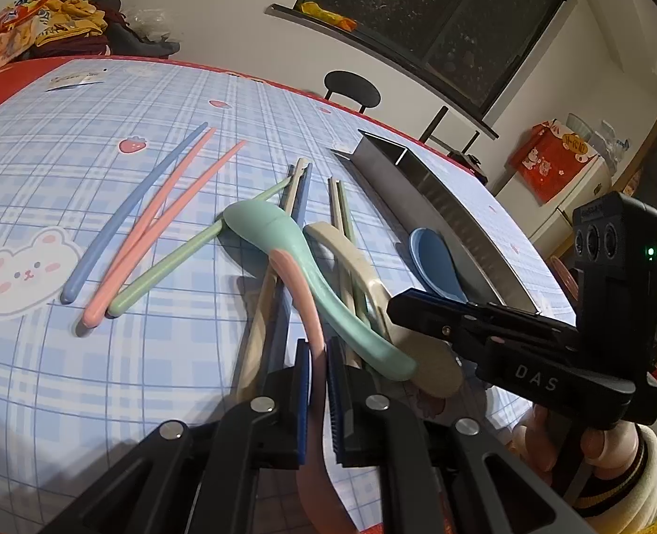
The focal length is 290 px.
estimated 3D distance, the pink spoon @ <311, 333> to the surface at <381, 230>: 165 millimeters.
distance the surface at <127, 460> to the surface at <365, 312>: 146 millimeters.
real distance the surface at <266, 78> to the surface at <348, 242>: 1199 millimeters.
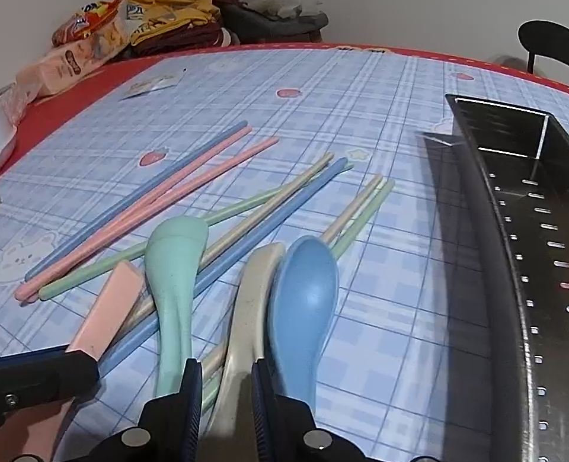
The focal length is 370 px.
estimated 3D distance, the surface at <240, 0> to the surface at <406, 433>: 1104 millimeters.
distance the surface at <109, 316> to the surface at <58, 368>: 35 millimeters.
real distance the surface at <131, 449> to the surface at <417, 96>: 375 millimeters.
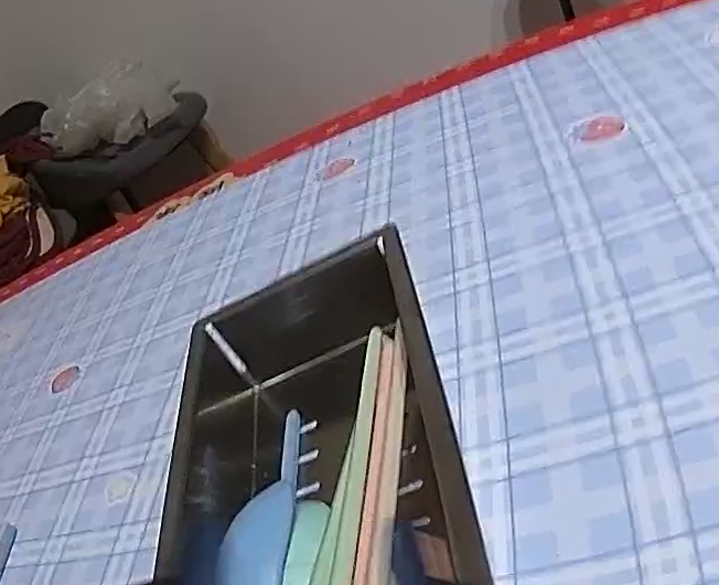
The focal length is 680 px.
estimated 3D distance, the surface at <180, 46> to the surface at <51, 504>: 1081 millimeters.
distance the surface at <328, 241> to the surface at <710, 214>: 204 millimeters.
real distance the surface at <557, 542> to the surface at <691, 222>: 144 millimeters.
